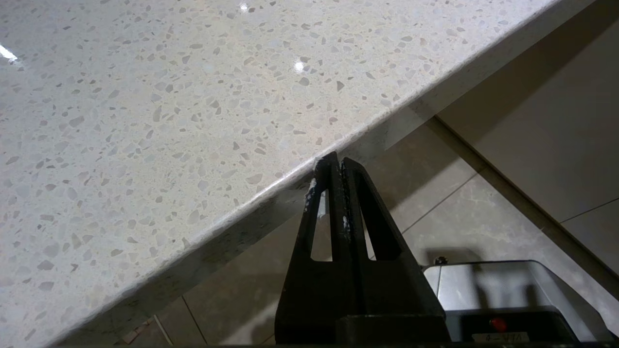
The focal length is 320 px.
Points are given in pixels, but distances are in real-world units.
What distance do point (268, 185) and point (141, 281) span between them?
52 mm

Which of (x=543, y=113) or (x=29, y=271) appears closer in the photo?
(x=29, y=271)

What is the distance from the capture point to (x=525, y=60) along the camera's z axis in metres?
0.688

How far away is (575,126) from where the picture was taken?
0.678 meters

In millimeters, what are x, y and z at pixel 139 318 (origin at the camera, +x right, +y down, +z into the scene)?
(-62, 53, 114)

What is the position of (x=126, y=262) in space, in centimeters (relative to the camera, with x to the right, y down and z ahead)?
(-6.0, 2.9, 10.3)

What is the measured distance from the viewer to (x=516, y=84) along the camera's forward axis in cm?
74.1

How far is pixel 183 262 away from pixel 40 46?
0.142 metres

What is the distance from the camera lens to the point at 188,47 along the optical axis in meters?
0.156

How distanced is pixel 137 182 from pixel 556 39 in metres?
0.793

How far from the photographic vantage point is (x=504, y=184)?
0.972 m

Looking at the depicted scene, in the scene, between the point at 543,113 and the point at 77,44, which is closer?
the point at 77,44

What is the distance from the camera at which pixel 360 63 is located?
0.147m

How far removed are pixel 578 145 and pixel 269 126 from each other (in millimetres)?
840

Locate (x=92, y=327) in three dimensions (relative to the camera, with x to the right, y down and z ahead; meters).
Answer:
(-0.070, 0.050, 0.101)

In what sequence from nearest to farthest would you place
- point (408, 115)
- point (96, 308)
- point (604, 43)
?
point (96, 308) → point (408, 115) → point (604, 43)

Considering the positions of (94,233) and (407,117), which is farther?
(407,117)

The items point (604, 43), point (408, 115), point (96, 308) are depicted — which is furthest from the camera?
point (604, 43)

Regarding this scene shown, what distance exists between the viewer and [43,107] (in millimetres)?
141

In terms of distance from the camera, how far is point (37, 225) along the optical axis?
0.110 meters

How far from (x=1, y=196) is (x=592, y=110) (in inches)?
34.29

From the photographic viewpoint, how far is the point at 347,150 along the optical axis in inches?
5.10

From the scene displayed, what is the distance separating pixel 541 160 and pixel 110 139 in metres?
0.942
